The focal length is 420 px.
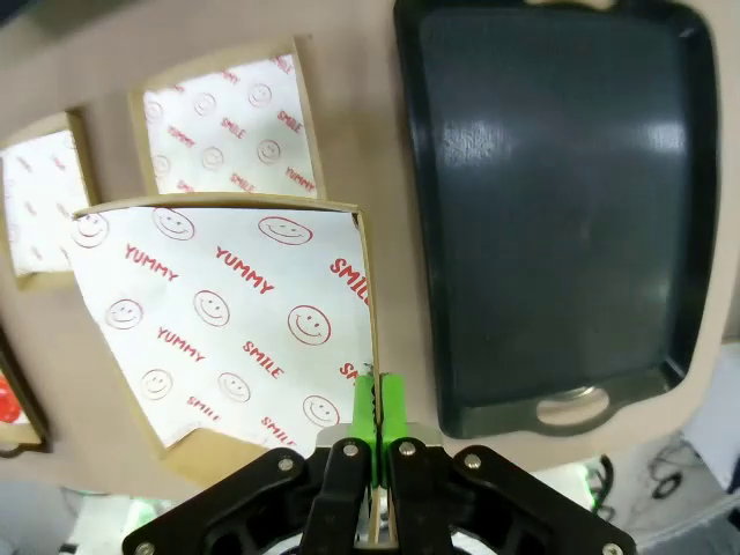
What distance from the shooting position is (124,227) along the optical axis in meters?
0.139

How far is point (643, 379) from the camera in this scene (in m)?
0.386

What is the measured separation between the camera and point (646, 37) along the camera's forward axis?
25.5 cm

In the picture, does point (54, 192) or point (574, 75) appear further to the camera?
point (54, 192)

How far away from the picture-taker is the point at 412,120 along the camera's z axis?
27.4 cm

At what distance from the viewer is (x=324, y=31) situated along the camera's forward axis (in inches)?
10.46

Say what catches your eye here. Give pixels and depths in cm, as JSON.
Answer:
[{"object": "paper-lined box", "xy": [221, 313], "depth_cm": 14.9}]

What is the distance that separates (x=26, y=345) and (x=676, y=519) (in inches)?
138.09

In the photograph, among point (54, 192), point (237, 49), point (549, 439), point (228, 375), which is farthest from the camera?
point (549, 439)

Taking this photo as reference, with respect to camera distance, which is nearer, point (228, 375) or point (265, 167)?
point (228, 375)

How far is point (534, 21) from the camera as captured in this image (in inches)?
10.12

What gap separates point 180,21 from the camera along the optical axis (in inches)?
10.07

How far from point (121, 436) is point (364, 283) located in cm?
45.0

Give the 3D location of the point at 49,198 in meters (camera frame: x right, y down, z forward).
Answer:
(-0.300, -0.083, 0.302)

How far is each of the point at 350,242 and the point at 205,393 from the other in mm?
98

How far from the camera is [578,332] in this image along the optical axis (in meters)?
0.363

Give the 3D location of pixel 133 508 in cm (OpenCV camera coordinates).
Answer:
(-45.4, 42.2, 63.2)

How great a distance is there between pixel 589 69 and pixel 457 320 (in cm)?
24.0
